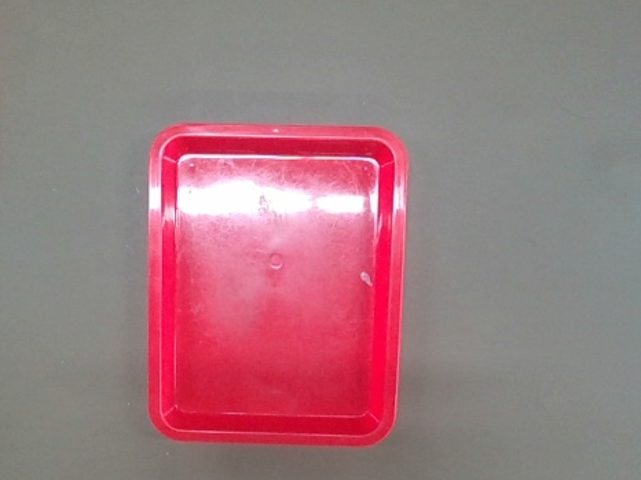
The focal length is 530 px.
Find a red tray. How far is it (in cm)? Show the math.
Pixel: (274, 300)
Edge pixels: (272, 443), (279, 127)
Size in pixels = sqrt((279 - 272)^2 + (443 - 127)^2) = 316 px
Real size: about 32.9 cm
Distance = focal length * real size / size in pixels = 530 * 32.9 / 316 = 55.2 cm
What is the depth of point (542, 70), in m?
0.56
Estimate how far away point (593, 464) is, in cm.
59.3
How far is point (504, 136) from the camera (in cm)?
56.2
